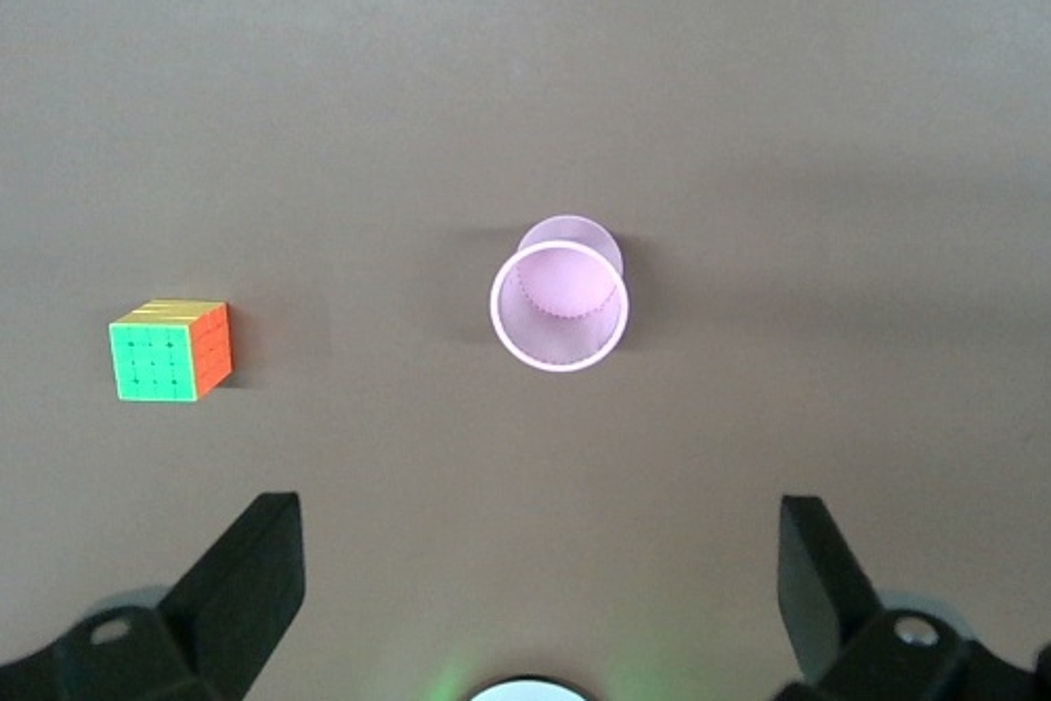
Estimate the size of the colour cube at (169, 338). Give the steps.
Actual size ≈ 7.7 cm
Opposite edges: (167, 302), (174, 400)
Size in pixels = √((174 - 167)² + (400 - 302)²) = 98 px
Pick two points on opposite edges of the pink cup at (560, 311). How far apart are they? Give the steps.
Actual size ≈ 11.6 cm
Opposite edges: (560, 217), (560, 370)
Size in pixels = 370 - 217 = 153 px
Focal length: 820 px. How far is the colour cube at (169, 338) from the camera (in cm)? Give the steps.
Distance = focal length × actual size / size in pixels = 820 × 7.7 / 98 = 64.4 cm
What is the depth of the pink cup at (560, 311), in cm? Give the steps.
Distance = focal length × actual size / size in pixels = 820 × 11.6 / 153 = 62.2 cm
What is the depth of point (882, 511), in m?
0.666
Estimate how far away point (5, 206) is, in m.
0.640
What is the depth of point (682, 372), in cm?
64.7
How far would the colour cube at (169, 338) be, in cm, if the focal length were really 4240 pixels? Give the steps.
Distance = focal length × actual size / size in pixels = 4240 × 7.7 / 98 = 333.1 cm
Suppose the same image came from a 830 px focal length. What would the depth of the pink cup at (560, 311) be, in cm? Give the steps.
Distance = focal length × actual size / size in pixels = 830 × 11.6 / 153 = 62.9 cm
